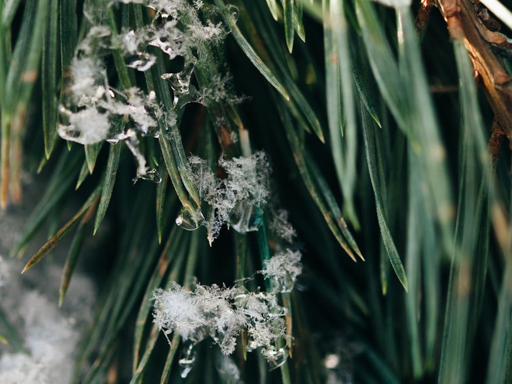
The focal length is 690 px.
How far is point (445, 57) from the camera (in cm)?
11.0
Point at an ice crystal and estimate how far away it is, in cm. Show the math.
Pixel: (226, 316)
Edges: (153, 312), (284, 318)
Size in the image = sqrt((284 - 153)^2 + (318 - 312)^2) = 131 px
True size: about 1.9 cm
Depth = focal length * true size / size in the image = 690 * 1.9 / 131 = 10.0 cm
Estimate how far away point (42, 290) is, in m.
0.133
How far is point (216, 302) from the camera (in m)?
0.098
